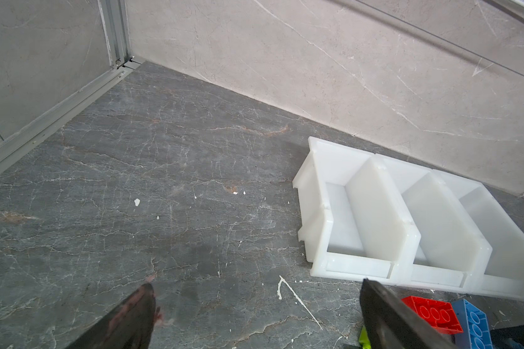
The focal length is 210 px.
TCP correction for the blue rectangular plastic brick near (473,341): right by 26.6 centimeters, down by 20.0 centimeters
sensor-to-blue rectangular plastic brick near (473,341) distance: 26.3 centimeters
